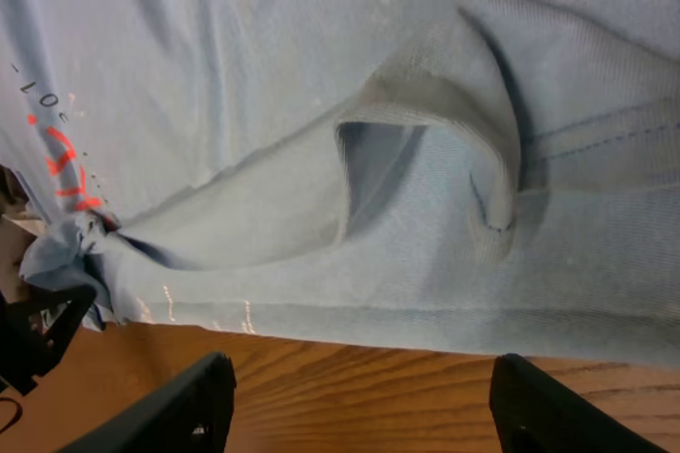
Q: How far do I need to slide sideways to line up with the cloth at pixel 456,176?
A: 0.033 m right, roughly.
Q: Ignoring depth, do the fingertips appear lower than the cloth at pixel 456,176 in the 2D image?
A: Yes.
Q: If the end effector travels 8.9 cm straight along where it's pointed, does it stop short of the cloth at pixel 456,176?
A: no
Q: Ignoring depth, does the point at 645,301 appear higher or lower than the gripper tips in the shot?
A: In the shot, the point at 645,301 appears higher than the gripper tips.
